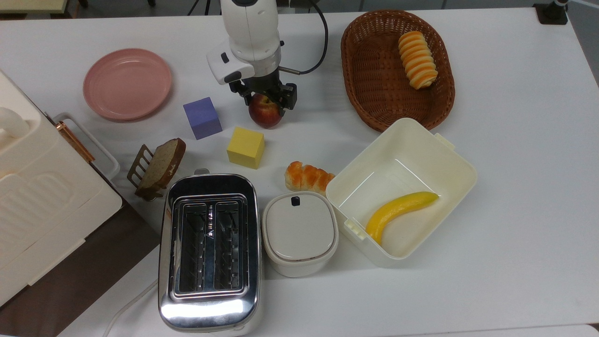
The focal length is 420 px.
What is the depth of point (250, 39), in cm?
65.6
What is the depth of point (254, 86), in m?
0.791
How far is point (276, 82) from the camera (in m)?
0.808
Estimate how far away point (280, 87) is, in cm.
82.5
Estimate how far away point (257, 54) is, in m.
0.695
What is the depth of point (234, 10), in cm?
61.2
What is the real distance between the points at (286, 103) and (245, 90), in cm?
8.8
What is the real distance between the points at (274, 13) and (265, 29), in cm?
2.9
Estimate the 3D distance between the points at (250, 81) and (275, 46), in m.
0.100
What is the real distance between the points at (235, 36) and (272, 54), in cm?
7.8
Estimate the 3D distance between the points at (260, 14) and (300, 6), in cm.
12.7
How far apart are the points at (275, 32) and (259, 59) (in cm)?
5.2
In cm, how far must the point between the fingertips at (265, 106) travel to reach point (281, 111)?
4.8
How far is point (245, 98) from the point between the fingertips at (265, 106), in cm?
5.0
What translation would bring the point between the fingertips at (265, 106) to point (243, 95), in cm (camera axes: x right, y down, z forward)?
-4.5, -1.8, -3.8
